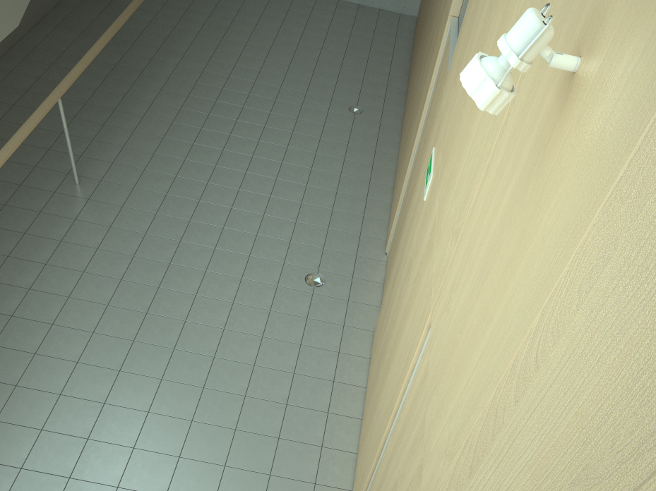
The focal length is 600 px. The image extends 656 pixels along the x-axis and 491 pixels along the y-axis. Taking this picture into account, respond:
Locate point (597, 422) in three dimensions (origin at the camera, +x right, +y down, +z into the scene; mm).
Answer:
(368, 232, 784)

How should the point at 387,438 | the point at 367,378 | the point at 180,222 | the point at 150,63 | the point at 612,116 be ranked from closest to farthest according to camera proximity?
the point at 612,116 → the point at 387,438 → the point at 367,378 → the point at 180,222 → the point at 150,63

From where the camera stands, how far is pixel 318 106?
26.6ft

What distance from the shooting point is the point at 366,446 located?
12.1 ft

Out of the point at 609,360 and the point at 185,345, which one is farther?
the point at 185,345

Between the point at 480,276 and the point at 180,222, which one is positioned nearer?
the point at 480,276

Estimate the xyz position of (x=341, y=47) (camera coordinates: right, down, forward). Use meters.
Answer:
(0.19, -2.59, 9.50)

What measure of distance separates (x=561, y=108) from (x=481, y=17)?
5.80ft

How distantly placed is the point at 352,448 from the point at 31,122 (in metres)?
3.64

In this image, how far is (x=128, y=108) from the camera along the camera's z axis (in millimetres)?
7431

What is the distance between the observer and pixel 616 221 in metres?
0.94

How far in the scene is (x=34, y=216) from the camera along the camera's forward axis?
5.76 metres

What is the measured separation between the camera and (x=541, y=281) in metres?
1.19

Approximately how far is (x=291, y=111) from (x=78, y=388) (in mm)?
4626

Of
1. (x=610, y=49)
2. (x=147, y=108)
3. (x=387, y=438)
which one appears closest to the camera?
(x=610, y=49)

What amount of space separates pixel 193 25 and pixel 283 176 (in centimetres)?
351

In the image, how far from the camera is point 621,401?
0.74 metres

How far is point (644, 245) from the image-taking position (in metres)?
0.83

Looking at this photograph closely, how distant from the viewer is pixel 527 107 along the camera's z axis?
5.59ft

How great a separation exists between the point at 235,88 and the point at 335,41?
2.13m

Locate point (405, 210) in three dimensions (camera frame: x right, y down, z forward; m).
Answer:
(0.63, -0.26, 5.15)

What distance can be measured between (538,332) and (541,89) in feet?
2.34
